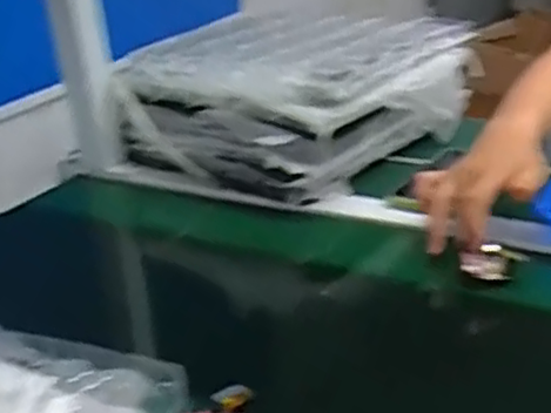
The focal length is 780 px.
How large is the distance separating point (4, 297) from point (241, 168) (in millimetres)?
313

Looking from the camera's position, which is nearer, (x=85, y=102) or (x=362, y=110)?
(x=362, y=110)

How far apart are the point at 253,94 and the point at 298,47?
0.146m

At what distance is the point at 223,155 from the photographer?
829mm

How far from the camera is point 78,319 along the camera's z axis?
94.3cm

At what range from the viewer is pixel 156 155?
0.891 meters

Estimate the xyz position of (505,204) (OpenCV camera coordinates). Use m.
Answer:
(0.195, -0.001, 0.659)

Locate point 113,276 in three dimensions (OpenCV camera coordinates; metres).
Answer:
(-0.198, 0.085, 0.958)

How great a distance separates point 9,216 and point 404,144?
46.0cm

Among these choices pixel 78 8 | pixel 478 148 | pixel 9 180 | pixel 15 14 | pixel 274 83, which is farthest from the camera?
pixel 9 180

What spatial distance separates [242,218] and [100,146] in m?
0.211

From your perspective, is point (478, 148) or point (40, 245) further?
point (40, 245)

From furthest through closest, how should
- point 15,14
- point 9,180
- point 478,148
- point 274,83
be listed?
point 9,180 > point 15,14 > point 274,83 > point 478,148

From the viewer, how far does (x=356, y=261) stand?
88.7 cm

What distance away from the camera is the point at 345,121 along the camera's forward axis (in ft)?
2.604

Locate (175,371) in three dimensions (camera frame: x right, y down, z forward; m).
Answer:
(-0.053, 0.087, 0.412)

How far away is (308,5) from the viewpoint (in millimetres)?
2435

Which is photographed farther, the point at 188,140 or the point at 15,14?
the point at 15,14

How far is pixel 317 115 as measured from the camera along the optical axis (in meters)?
0.780

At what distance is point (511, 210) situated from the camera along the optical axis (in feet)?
2.167

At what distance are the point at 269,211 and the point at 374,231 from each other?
0.134m

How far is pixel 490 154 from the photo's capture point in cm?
69.6

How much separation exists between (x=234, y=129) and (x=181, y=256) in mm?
160
